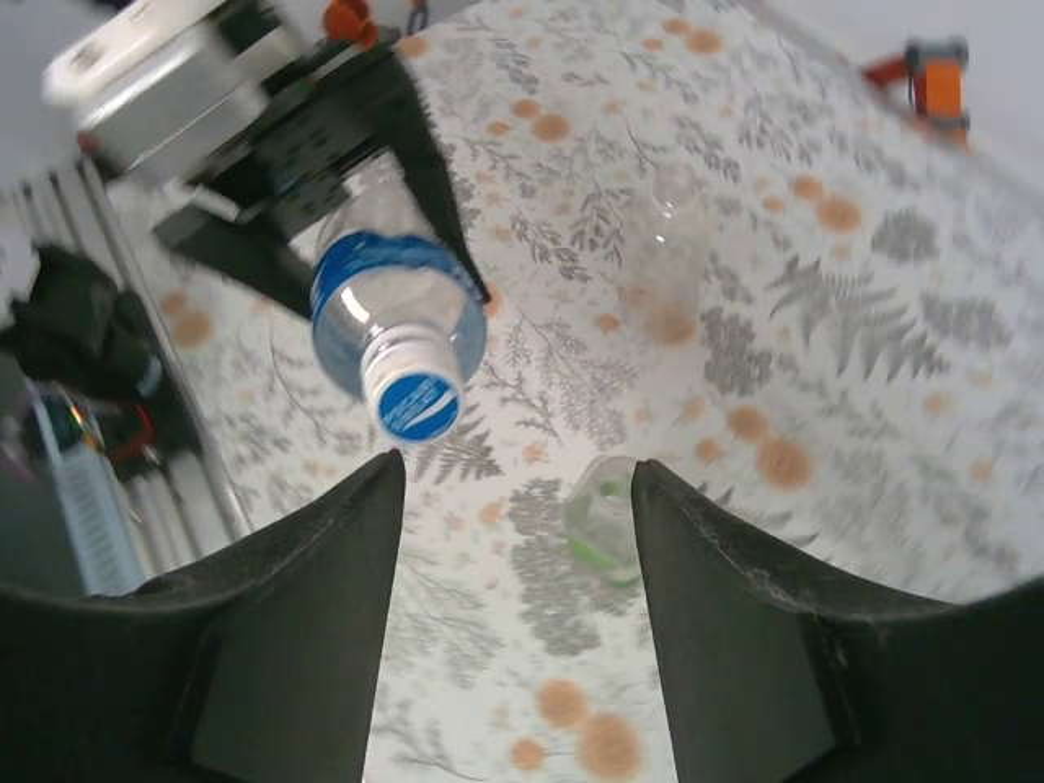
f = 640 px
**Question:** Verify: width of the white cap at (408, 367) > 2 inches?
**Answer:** No

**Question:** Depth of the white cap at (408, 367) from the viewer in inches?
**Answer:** 7.4 inches

